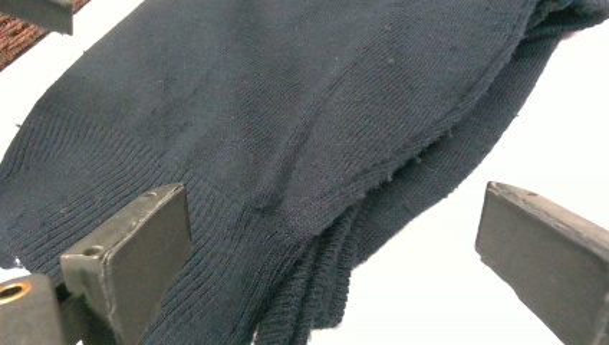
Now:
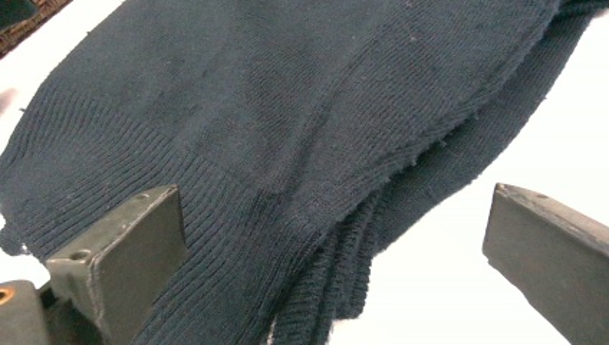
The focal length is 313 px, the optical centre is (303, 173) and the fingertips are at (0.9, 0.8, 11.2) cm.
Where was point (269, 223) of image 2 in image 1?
[253, 236]
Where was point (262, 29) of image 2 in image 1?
[250, 49]
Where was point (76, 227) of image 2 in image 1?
[69, 241]
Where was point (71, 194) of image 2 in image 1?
[64, 209]
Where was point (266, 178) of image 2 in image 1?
[251, 193]
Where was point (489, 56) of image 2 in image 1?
[461, 77]
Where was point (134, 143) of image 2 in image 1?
[126, 158]
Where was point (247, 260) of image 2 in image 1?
[232, 272]
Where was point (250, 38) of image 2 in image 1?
[239, 58]
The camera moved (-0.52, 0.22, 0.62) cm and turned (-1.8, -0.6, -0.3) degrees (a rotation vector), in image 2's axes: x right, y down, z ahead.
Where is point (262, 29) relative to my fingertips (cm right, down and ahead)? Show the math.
Same point in image 1: (250, 49)
Lens distortion: small
Corrected for the turn = (250, 49) rotated by (1.8, 0.6, 0.3) degrees = (253, 37)
Shift in x = 253 - 262 = -9 px, too small to triangulate
Depth by eye: about 19.6 cm
Right of the camera = (x - centre x) * depth / focal length = (262 - 303) * 19.6 / 313 = -2.6 cm
Down from the camera = (y - centre y) * depth / focal length = (29 - 173) * 19.6 / 313 = -9.0 cm
Offset = (right, down, depth) - fingertips = (-2.6, -9.0, 19.6) - (0.9, 0.8, 11.2) = (-3.5, -9.8, 8.4) cm
Would closing now pinch that exact spot? no
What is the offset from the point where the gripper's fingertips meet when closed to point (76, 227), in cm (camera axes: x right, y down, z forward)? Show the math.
Same point in image 1: (69, 241)
Lens distortion: small
Corrected for the turn = (69, 241) rotated by (1.8, 0.6, 0.3) degrees = (75, 229)
Shift in y = 229 - 227 = 2 px, too small to triangulate
Depth by eye: about 13.6 cm
Right of the camera = (x - centre x) * depth / focal length = (76 - 303) * 13.6 / 313 = -9.9 cm
Down from the camera = (y - centre y) * depth / focal length = (227 - 173) * 13.6 / 313 = 2.3 cm
Offset = (right, down, depth) - fingertips = (-9.9, 2.3, 13.6) - (0.9, 0.8, 11.2) = (-10.8, 1.5, 2.4) cm
Would closing now pinch that exact spot? no
